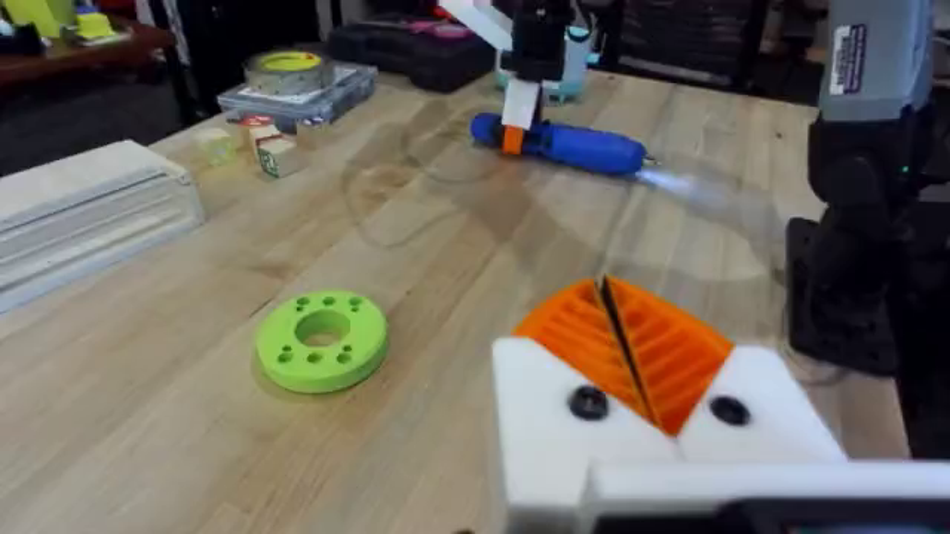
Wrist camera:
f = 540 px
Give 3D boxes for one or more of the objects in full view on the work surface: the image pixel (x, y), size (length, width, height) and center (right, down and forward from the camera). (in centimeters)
green plastic ring: [334, 340]; [8.4, 8.2, 2.0]; [-10.5, 5.5, 37.6] cm

